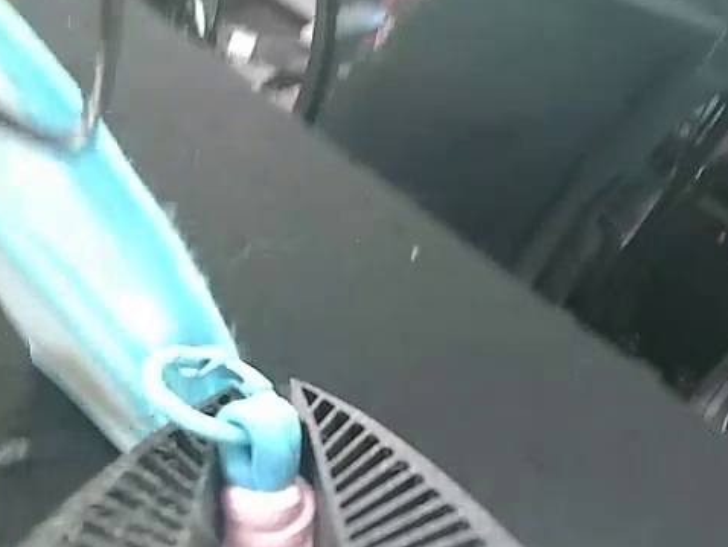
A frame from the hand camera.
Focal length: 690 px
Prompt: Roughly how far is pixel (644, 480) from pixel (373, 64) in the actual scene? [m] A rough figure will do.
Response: 0.52 m

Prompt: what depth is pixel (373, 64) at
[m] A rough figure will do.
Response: 0.76 m

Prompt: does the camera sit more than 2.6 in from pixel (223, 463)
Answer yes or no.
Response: yes

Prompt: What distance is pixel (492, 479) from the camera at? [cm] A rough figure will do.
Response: 37 cm

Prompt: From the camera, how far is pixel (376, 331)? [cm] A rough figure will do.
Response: 42 cm

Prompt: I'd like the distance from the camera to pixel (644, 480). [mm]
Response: 400 mm

